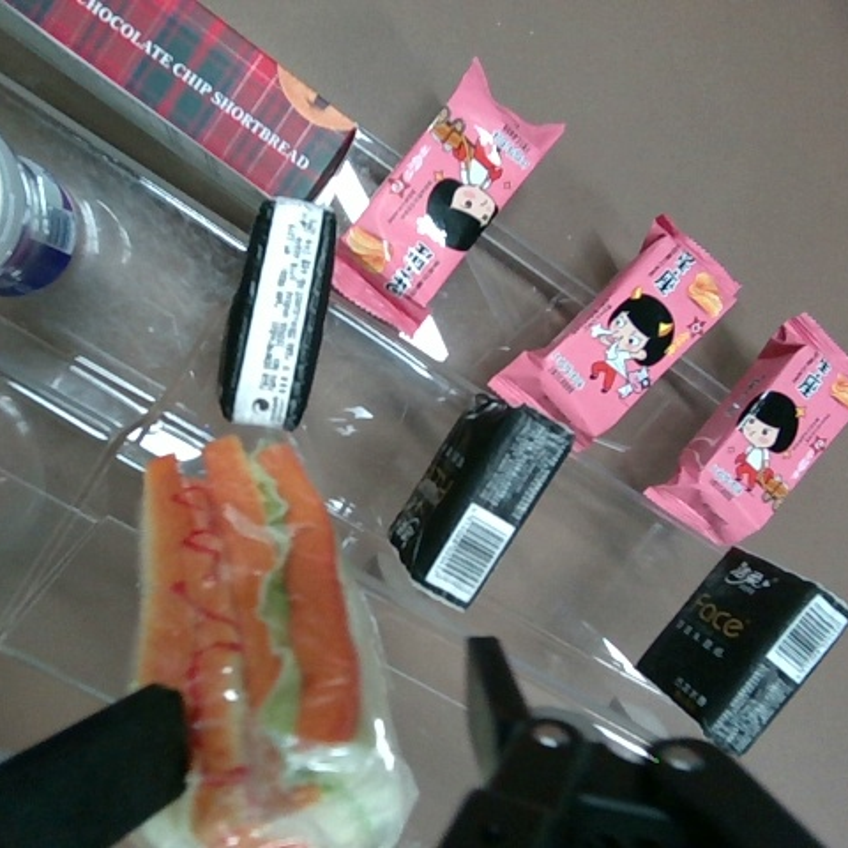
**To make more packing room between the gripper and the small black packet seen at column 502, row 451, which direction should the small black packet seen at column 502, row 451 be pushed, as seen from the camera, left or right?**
Right

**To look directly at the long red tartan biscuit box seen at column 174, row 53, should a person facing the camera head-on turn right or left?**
Right

